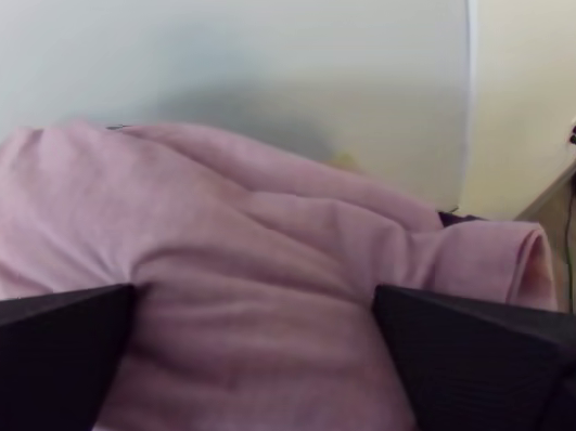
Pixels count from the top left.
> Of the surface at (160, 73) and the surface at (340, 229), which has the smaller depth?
the surface at (340, 229)
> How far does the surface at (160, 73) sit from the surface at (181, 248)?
24.8 centimeters
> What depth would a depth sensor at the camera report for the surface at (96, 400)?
7.4 centimeters
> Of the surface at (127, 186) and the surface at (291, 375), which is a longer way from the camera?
the surface at (127, 186)
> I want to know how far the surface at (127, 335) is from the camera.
9.4 centimeters
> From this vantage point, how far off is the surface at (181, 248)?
10.2 centimeters
